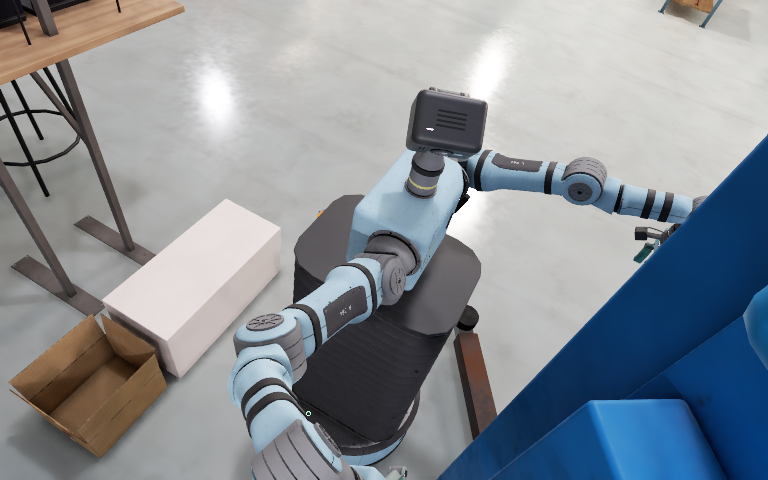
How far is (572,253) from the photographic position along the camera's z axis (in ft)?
8.803

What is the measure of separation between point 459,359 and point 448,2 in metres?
4.182

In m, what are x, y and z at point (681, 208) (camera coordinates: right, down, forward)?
(0.598, -0.063, 0.927)

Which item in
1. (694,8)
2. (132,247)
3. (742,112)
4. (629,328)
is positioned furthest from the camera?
(694,8)

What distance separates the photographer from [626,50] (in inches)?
190.23

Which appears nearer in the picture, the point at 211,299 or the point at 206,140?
the point at 211,299

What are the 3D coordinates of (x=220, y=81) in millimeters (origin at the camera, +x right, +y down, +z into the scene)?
(-1135, -1100, 3201)

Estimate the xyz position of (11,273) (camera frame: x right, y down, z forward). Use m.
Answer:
(-1.612, 0.145, 1.996)

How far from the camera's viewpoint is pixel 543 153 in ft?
10.854

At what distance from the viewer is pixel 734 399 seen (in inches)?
14.51

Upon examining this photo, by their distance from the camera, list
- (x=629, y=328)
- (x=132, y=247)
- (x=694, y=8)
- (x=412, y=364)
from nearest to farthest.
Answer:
(x=629, y=328)
(x=412, y=364)
(x=132, y=247)
(x=694, y=8)

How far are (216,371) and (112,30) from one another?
128.2 centimetres

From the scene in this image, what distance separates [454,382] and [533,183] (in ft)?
4.073

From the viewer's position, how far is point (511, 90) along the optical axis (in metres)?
3.837

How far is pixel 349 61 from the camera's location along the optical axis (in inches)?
145.18

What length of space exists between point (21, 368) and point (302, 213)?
53.69 inches

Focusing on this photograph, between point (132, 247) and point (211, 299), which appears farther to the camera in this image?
point (132, 247)

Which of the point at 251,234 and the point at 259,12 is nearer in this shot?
the point at 251,234

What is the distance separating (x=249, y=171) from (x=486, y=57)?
2585 mm

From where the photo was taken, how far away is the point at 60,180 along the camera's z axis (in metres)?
2.380

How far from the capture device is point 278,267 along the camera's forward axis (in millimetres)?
2211

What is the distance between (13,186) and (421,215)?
1.427 metres

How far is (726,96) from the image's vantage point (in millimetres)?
4507
